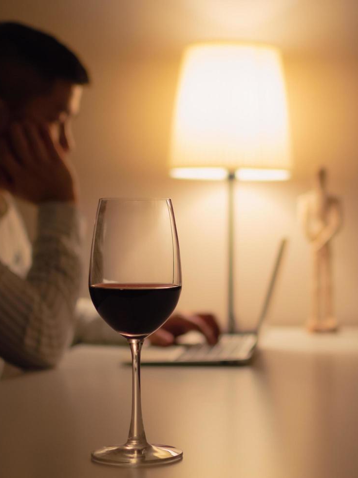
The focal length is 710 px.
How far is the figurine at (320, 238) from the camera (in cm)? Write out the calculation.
Opposite edges: (322, 167), (322, 332)
Real size ≈ 38.1 cm
Size in the image = 332 - 167 = 165 px
Depth = focal length * real size / size in the image = 710 * 38.1 / 165 = 163.9 cm
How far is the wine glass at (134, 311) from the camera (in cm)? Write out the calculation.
Opposite edges: (136, 199), (134, 467)
Real size ≈ 23.8 cm
Size in the image = sqrt((136 - 134)^2 + (467 - 199)^2) = 268 px
Depth = focal length * real size / size in the image = 710 * 23.8 / 268 = 63.1 cm
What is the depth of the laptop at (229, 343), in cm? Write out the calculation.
Opposite edges: (141, 364), (286, 247)
Real size ≈ 33.3 cm
Size in the image = sqrt((286 - 141)^2 + (364 - 247)^2) = 186 px
Depth = focal length * real size / size in the image = 710 * 33.3 / 186 = 127.1 cm
